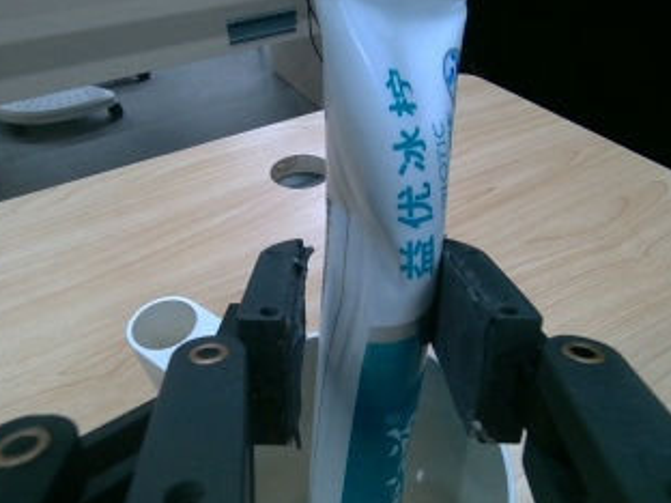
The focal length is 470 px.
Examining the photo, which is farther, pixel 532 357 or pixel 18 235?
pixel 18 235

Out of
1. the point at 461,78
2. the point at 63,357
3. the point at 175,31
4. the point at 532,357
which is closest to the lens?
the point at 532,357

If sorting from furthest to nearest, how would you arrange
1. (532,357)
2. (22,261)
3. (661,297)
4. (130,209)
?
1. (130,209)
2. (22,261)
3. (661,297)
4. (532,357)

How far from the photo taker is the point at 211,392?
0.197 feet

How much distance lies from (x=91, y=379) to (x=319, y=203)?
0.187 m

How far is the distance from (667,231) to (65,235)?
1.345 feet

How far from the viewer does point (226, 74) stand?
6.631 ft

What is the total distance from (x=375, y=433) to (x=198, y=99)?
6.360 ft

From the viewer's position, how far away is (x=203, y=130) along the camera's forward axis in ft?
5.427

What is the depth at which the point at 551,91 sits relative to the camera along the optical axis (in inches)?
46.48

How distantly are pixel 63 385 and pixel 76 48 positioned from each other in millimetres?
1181

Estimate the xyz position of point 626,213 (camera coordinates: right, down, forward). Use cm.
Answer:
(20.2, -2.6, 32.9)

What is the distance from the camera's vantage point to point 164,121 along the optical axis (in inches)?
67.48

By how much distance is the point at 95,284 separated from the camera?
28.5cm

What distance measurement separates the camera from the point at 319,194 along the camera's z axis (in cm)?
35.2

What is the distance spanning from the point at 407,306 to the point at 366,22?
0.162 ft

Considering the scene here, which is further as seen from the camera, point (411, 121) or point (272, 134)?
point (272, 134)

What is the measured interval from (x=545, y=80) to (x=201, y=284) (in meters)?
1.176

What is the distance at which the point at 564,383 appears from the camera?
0.206ft

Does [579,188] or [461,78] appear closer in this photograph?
[579,188]

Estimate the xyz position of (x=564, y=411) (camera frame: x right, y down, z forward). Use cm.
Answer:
(3.0, 2.1, 6.1)

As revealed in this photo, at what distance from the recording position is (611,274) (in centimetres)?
28.7

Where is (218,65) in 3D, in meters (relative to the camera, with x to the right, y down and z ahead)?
(-0.531, -0.841, 2.088)
